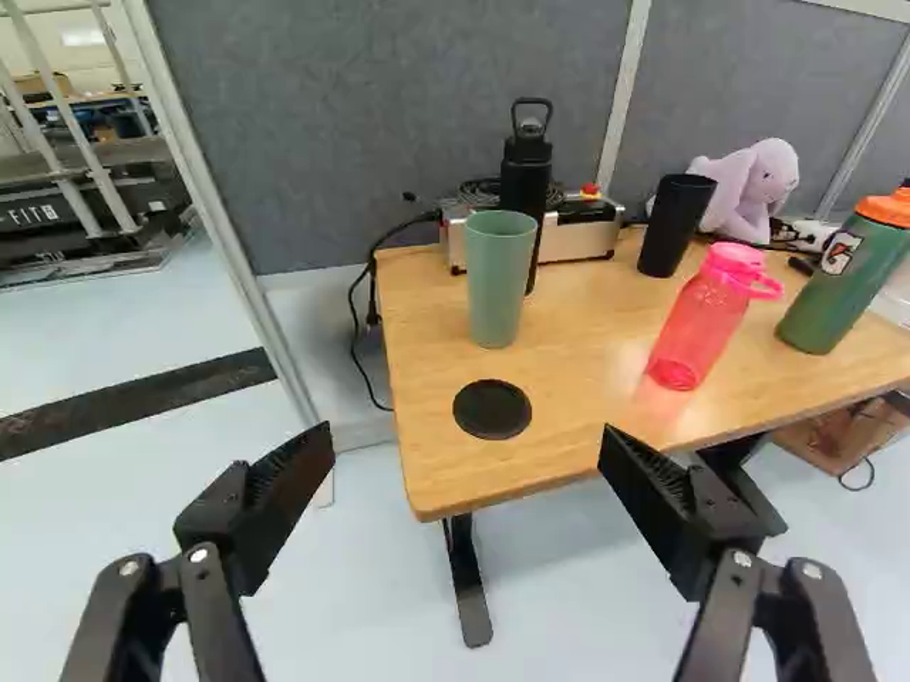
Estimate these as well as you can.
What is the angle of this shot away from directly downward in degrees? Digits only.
52
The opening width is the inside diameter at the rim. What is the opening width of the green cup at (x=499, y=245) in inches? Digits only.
3.4
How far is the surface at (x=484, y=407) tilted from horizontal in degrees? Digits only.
1
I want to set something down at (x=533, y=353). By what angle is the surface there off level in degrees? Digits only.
0
